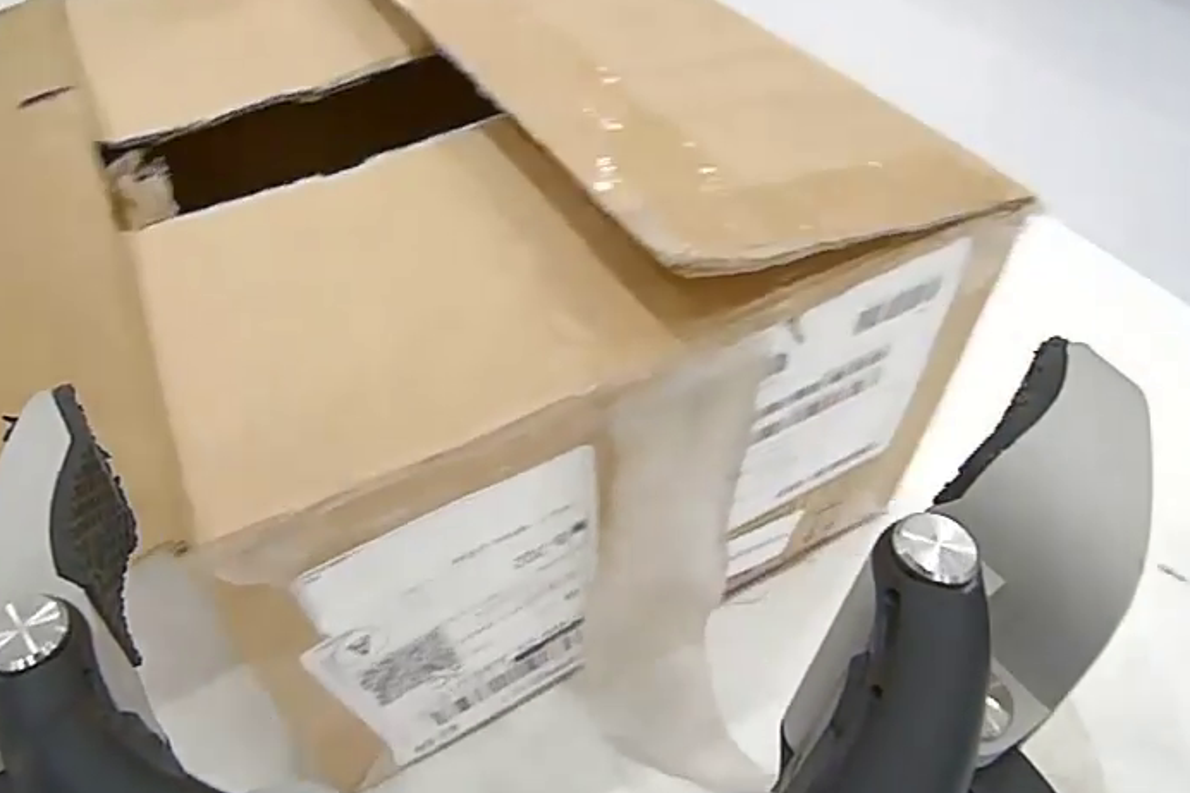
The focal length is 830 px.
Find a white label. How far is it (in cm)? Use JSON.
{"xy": [458, 614], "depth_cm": 21.7}
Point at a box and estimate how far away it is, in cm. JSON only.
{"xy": [458, 279], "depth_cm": 20.5}
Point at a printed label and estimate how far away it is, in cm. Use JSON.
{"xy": [748, 551], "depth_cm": 29.6}
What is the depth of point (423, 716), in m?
0.249
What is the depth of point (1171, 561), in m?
0.311
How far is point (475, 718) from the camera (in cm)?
27.2
